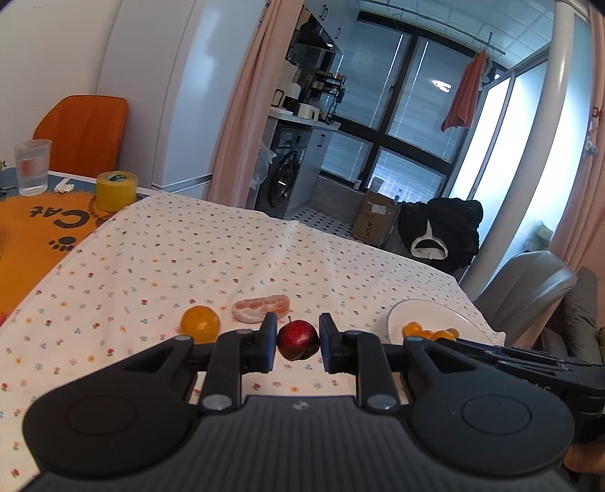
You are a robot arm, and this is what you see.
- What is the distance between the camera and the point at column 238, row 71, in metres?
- 0.974m
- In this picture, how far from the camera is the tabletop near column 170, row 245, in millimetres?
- 374mm
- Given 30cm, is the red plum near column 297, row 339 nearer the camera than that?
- yes
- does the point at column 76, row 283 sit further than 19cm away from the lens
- yes
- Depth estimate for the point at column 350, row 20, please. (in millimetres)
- 1964mm
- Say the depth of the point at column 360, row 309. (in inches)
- 15.4in
